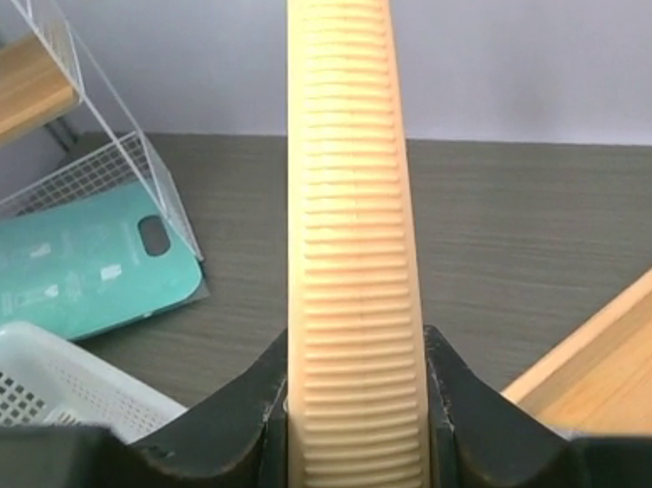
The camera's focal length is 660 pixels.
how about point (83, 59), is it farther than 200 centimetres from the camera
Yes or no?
No.
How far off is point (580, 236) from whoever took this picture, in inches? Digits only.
26.1
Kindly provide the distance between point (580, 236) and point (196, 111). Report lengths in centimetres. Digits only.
57.3
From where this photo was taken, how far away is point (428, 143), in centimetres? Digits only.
82.8
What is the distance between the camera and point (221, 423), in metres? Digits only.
0.088
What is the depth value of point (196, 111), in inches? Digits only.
38.2
